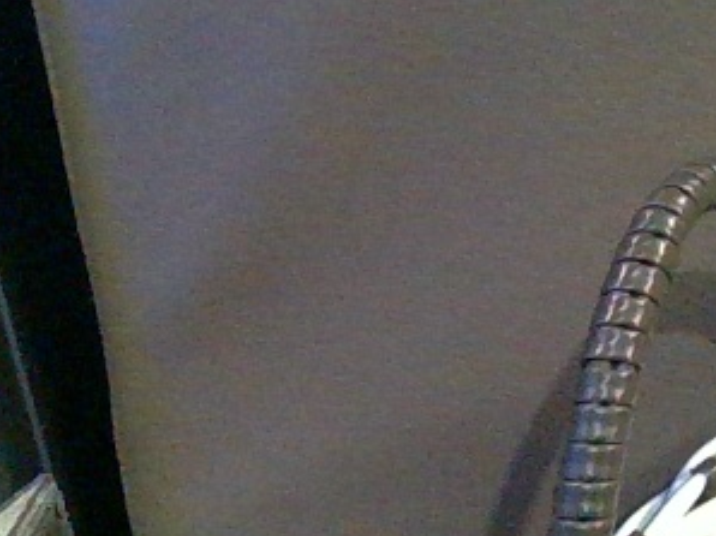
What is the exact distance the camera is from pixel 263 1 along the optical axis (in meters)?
0.240

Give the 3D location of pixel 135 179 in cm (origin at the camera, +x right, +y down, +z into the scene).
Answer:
(-6.2, -2.5, 26.7)

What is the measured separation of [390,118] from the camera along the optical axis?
0.253 metres

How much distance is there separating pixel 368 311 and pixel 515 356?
0.046 metres

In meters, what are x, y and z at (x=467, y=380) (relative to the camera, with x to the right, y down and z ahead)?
(0.033, 0.034, 0.290)

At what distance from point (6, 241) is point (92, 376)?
0.203 ft

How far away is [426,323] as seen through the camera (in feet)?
0.925

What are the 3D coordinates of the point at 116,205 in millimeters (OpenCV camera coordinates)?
(-68, -18, 272)

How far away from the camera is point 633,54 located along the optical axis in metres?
0.241

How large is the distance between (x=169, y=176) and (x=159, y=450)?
0.099 m

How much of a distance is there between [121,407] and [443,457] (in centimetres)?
10.5

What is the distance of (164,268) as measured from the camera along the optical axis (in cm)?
28.0

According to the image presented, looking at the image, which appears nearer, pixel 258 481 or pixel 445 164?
pixel 445 164

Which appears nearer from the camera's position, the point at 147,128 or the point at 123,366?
the point at 147,128

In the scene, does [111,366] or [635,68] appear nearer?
[635,68]

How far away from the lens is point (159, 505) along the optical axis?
32.5 cm

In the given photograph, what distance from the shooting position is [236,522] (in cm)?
32.3

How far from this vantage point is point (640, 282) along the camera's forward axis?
0.558ft

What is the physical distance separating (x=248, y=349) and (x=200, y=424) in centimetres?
3.4

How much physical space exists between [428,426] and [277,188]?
91 mm

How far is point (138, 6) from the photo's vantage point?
0.244 metres
